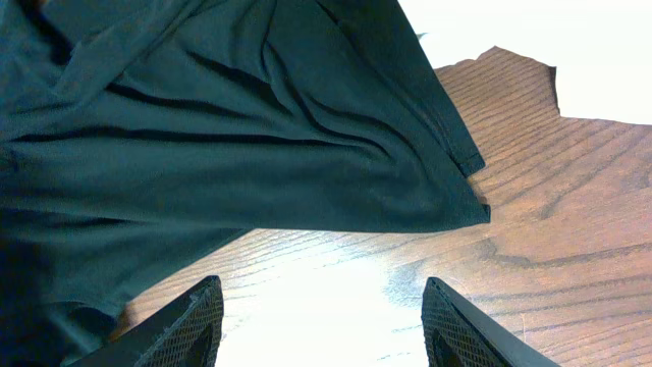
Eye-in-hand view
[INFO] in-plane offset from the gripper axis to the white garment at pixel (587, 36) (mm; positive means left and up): -199, 69
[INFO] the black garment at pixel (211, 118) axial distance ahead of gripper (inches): 9
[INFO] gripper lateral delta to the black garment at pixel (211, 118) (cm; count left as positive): 10
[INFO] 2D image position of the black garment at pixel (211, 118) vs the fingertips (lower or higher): higher
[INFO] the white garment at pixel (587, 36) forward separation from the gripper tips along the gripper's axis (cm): 20
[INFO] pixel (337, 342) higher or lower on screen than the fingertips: lower
